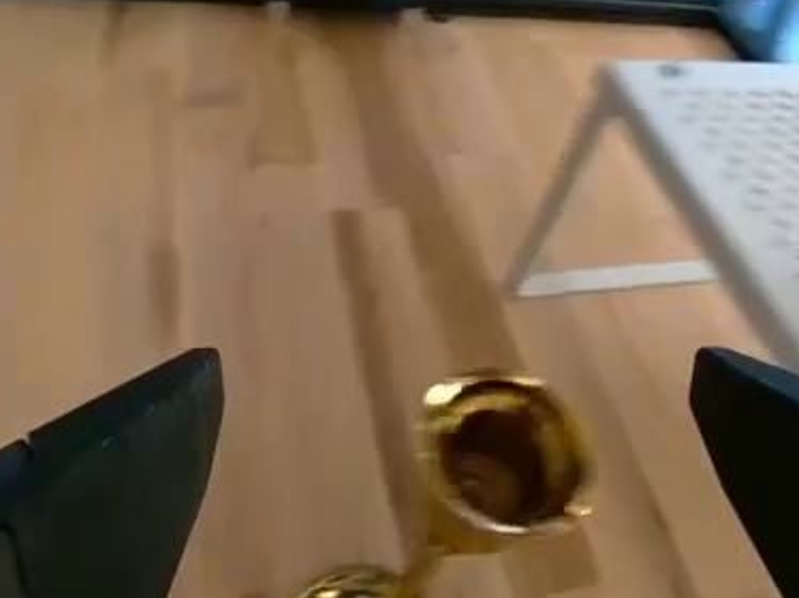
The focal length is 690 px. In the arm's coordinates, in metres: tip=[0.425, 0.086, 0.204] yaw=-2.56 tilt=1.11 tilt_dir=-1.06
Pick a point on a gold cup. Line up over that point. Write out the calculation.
Gold cup: pixel (505, 458)
Going straight down, the gripper lands at: (444, 449)
Error right in the picture: about 0.013 m
Error up in the picture: about 0.002 m
Picture right, in the arm's axes = (cos(yaw), sin(yaw)) = (cos(-2.56), sin(-2.56)) = (-0.836, -0.549)
Picture up, in the arm's axes = (-sin(yaw), cos(yaw)) = (0.549, -0.836)
Move = error right * picture right + error up * picture up = 0.013 * (-0.836, -0.549) + 0.002 * (0.549, -0.836) = (-0.010, -0.009) m
New position = tip + move = (0.425, 0.086) + (-0.010, -0.009) = (0.415, 0.077) m
Distance to move = sqrt((-0.010)^2 + (-0.009)^2) = 0.013 m
Lined up before moving (within 0.02 m)? 0.013 < 0.02, so yes
